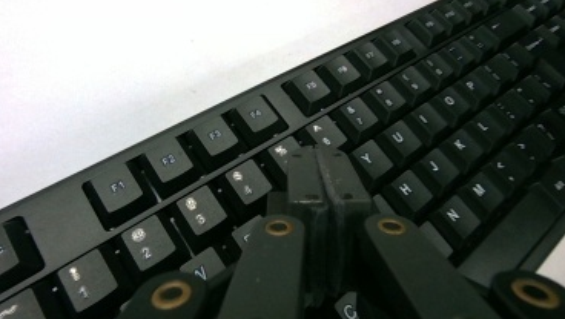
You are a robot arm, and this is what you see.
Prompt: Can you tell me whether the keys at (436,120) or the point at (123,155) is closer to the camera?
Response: the point at (123,155)

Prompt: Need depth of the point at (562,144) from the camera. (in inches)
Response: approximately 6 inches

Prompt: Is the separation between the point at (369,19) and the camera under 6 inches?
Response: no

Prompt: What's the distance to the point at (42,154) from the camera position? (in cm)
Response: approximately 14 centimetres

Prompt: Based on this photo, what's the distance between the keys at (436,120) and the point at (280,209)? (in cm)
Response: approximately 10 centimetres

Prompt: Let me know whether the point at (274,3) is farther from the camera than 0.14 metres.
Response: yes

